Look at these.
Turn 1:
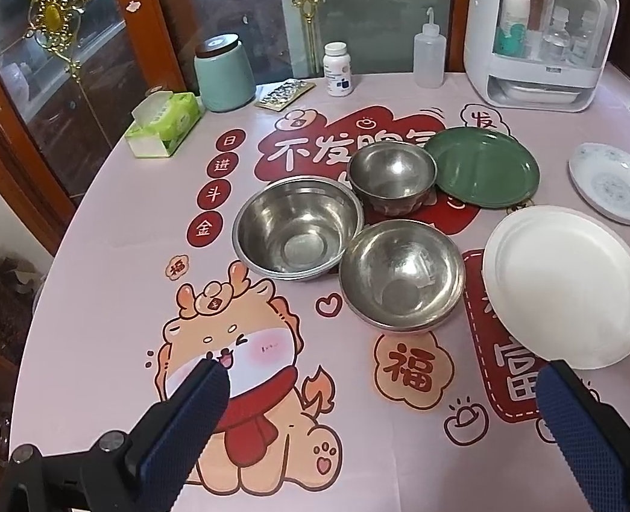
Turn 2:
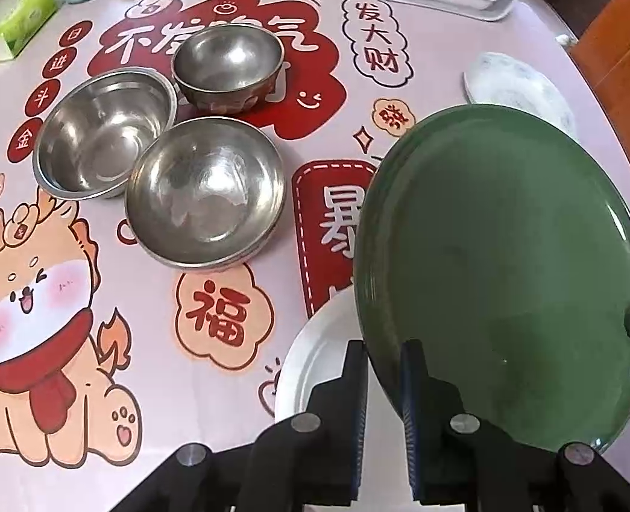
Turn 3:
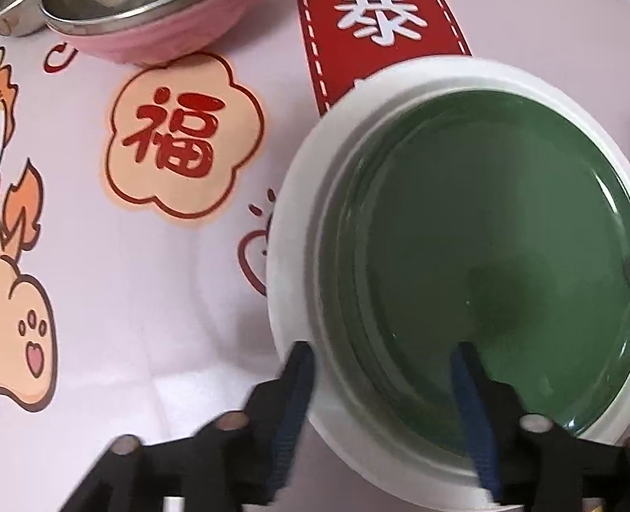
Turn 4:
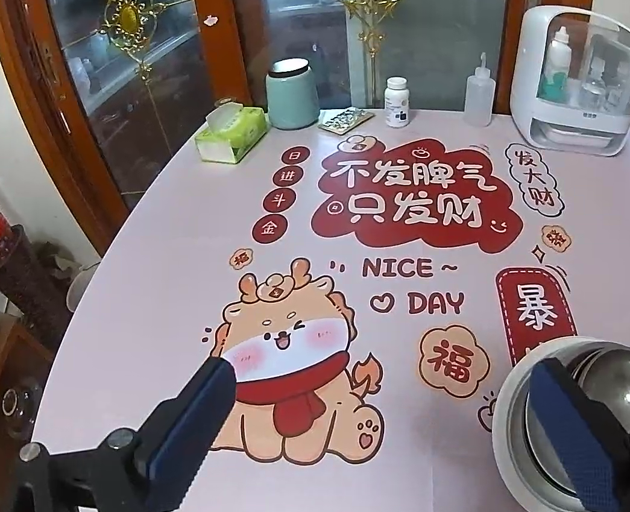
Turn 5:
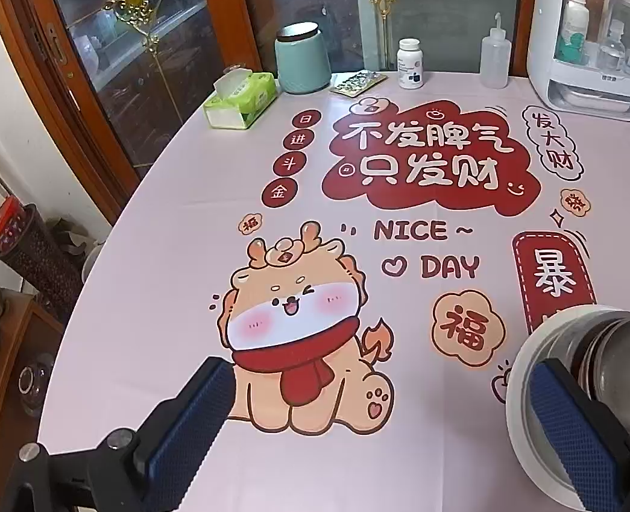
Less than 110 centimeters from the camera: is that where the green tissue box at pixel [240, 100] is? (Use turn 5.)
yep
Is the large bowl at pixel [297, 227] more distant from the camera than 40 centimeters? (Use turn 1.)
yep
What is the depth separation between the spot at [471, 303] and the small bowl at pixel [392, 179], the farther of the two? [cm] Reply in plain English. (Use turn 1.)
Seen from the camera, the small bowl at pixel [392, 179] lies further off than the spot at [471, 303] by about 8.4 centimeters.
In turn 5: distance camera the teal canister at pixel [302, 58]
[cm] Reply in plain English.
The depth at the teal canister at pixel [302, 58] is 67.8 centimeters.
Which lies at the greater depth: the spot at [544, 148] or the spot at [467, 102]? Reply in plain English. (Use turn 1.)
Of the two, the spot at [544, 148] and the spot at [467, 102], the farther is the spot at [467, 102].
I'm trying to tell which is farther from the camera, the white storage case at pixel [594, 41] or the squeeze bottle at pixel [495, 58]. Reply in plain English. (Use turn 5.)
Comparing the white storage case at pixel [594, 41] with the squeeze bottle at pixel [495, 58], the object at greater depth is the squeeze bottle.
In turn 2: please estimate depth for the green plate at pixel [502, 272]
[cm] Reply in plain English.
Seen from the camera, the green plate at pixel [502, 272] lies at a depth of 15.0 centimeters.
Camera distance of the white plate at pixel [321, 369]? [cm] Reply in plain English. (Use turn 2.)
The depth at the white plate at pixel [321, 369] is 26.9 centimeters.
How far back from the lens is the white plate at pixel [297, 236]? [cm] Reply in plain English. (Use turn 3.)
The white plate at pixel [297, 236] is at a depth of 14.0 centimeters.
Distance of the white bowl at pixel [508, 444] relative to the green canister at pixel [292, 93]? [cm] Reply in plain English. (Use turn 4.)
The straight-line distance between the green canister at pixel [292, 93] and the white bowl at pixel [508, 444] is 71.6 centimeters.
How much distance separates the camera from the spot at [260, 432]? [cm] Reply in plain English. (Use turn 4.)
Looking through the camera, the spot at [260, 432] is about 36.4 centimeters away.
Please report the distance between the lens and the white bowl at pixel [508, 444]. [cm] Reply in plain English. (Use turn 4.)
The camera is separated from the white bowl at pixel [508, 444] by 29.3 centimeters.
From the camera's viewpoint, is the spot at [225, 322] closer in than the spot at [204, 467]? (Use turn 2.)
nope
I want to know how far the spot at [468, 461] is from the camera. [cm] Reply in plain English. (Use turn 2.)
The distance between the lens and the spot at [468, 461] is 6.5 centimeters.
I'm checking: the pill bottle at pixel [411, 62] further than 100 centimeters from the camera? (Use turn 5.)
nope
